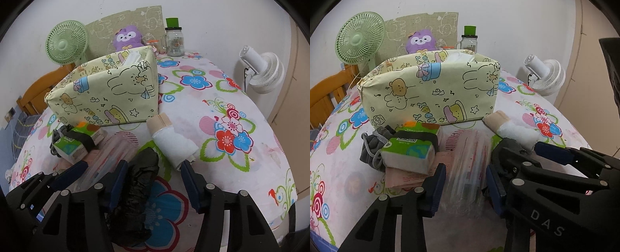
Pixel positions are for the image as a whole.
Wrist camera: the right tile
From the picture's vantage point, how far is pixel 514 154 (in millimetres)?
99

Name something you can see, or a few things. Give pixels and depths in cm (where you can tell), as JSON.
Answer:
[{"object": "drawstring pouch", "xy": [369, 150], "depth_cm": 10.8}, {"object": "table", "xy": [343, 175]}, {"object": "purple plush toy", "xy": [421, 41], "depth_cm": 41.2}, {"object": "yellow cartoon-print box", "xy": [431, 95], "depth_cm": 14.8}, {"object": "glass jar", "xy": [469, 42]}, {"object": "green fan", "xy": [360, 39]}]

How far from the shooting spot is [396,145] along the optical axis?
108 mm

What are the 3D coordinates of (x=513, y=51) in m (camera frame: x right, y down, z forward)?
(0.315, -0.491, 0.646)

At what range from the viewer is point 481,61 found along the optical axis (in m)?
0.187

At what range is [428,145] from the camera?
11.8 centimetres

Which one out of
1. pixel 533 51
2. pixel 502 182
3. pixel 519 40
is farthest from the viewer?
pixel 533 51

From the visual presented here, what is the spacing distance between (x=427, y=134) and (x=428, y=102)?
0.045 meters

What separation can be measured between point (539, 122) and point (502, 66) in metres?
0.633

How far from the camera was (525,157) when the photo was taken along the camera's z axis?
8.7 centimetres

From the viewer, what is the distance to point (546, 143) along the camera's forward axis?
128mm

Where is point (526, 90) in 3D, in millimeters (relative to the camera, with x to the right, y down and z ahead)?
(184, -112, 330)

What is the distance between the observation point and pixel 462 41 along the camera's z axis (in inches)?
17.61

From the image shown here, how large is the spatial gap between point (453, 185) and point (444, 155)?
4.4cm

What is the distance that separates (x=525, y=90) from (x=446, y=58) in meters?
0.239

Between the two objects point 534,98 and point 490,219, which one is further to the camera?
point 534,98

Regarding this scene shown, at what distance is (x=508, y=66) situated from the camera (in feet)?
2.343

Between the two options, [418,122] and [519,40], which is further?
[519,40]
